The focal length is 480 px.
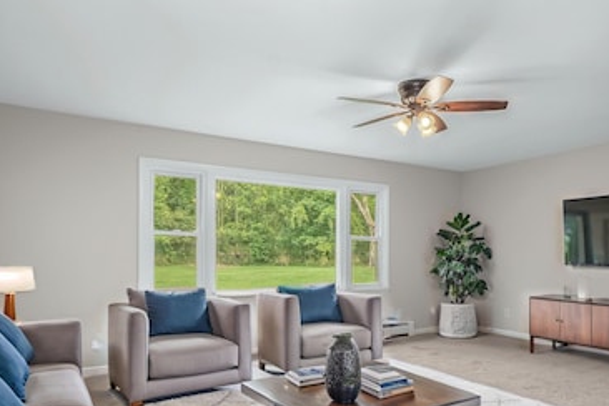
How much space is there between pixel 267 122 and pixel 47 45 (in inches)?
74.4

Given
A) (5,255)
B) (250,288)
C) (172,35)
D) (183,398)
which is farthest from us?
(250,288)

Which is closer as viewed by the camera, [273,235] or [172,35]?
[172,35]

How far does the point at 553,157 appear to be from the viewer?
18.7 ft

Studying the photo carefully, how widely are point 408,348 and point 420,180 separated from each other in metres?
2.44

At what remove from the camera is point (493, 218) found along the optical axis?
254 inches

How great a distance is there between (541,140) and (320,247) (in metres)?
2.94

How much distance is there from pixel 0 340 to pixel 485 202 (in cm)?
580

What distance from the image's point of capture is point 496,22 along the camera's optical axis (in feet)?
8.70

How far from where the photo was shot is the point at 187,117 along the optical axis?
15.8 ft

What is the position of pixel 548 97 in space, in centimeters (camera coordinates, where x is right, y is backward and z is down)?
(199, -374, -86)

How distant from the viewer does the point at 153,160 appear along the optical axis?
517 centimetres

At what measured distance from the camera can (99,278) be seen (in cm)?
484

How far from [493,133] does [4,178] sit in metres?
4.53

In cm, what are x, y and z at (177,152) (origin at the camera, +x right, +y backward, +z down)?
(-125, -528, -48)

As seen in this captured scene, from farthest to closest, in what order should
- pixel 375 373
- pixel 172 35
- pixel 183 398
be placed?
pixel 183 398
pixel 172 35
pixel 375 373

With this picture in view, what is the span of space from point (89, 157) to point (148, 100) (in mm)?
1001

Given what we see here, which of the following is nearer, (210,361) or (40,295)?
(210,361)

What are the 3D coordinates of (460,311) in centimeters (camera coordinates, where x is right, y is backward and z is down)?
(210, -607, 147)

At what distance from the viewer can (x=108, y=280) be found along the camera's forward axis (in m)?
4.88

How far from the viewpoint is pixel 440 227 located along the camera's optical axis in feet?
22.3

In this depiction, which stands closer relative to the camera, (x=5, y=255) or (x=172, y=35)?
(x=172, y=35)

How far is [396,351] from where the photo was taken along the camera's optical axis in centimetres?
528
